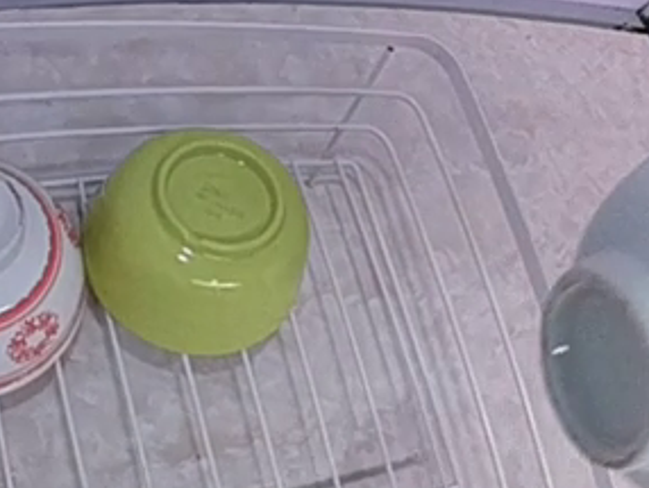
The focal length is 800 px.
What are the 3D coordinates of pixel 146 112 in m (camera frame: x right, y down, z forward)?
(-0.099, -0.076, 0.446)

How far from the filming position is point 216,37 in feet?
1.628

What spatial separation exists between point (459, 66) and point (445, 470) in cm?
30.4

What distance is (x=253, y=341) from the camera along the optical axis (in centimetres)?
37.2

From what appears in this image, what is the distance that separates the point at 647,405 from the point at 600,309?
2.6 centimetres

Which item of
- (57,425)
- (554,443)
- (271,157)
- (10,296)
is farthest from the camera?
(554,443)

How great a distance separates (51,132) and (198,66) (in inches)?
4.23

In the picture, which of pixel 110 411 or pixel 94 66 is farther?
pixel 94 66

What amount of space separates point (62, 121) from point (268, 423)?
0.196m

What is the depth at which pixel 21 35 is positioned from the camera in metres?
0.433

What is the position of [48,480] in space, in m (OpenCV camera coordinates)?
(-0.122, 0.105, 0.333)

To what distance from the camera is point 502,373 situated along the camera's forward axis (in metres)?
0.481

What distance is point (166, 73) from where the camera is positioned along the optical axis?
18.33 inches

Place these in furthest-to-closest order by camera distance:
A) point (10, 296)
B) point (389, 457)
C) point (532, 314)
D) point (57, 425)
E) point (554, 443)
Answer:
point (532, 314) → point (554, 443) → point (389, 457) → point (57, 425) → point (10, 296)

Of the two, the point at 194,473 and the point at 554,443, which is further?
the point at 554,443

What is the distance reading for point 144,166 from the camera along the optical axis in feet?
1.145

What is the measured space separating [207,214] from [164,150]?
1.45 inches

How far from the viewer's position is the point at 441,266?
1.618 ft

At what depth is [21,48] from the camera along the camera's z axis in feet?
1.406

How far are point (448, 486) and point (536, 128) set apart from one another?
0.975ft

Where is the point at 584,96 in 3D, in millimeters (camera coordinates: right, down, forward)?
(222, -127, 656)

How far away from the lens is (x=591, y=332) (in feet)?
0.638
